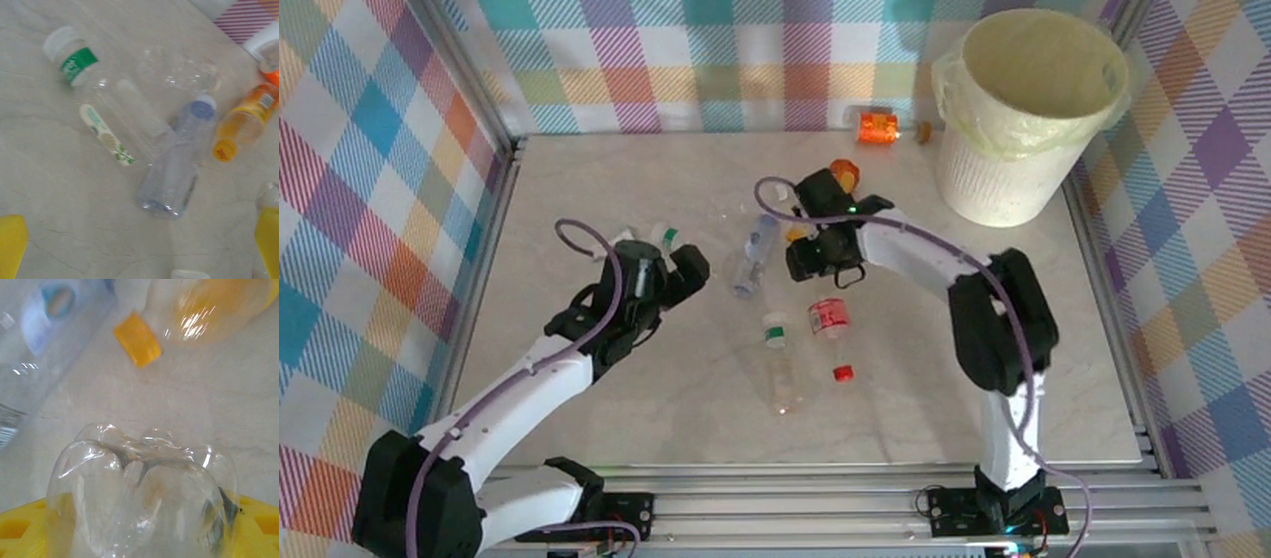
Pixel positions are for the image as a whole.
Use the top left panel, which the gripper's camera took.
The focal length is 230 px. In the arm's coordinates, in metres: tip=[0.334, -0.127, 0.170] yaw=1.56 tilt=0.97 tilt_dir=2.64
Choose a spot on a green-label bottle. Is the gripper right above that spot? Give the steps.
Green-label bottle: at (81, 67)
Where the gripper would land: (49, 227)
Error right in the picture ~ 0.000 m
Error up in the picture ~ 0.146 m
Picture right, in the arm's axes = (cos(yaw), sin(yaw)) = (cos(1.56), sin(1.56)) = (0.011, 1.000)
Picture up, in the arm's axes = (-sin(yaw), cos(yaw)) = (-1.000, 0.011)
Move = error right * picture right + error up * picture up = 0.000 * (0.011, 1.000) + 0.146 * (-1.000, 0.011) = (-0.146, 0.002) m
Target = tip + move = (0.334, -0.127) + (-0.146, 0.002) = (0.188, -0.125) m
Length of the move = sqrt((-0.146)**2 + 0.002**2) = 0.146 m
Lined up (within 0.02 m)? 0.146 >= 0.02, so no
